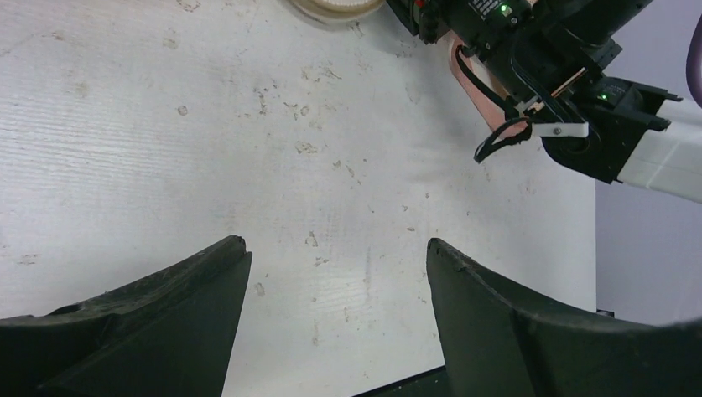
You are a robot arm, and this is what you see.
Measured in 3D, the distance from point column 381, row 358 to point column 485, row 62 is 29.3 cm.
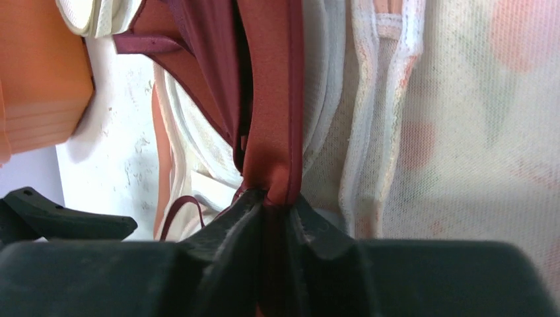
Measured in 3D, the distance from point column 185, row 114 to point column 488, row 168 is 18.2 cm.
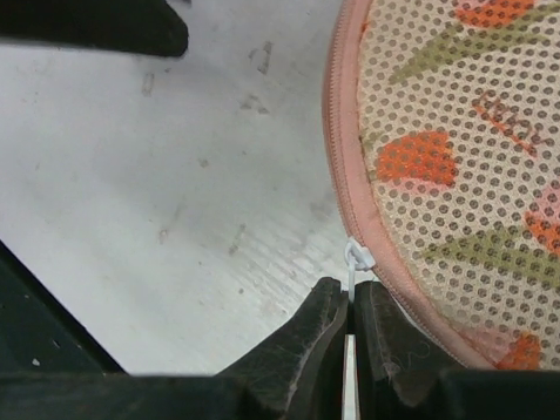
Measured in 3D, the distance from point column 348, row 177 to point column 122, row 204 is 14.5 cm.
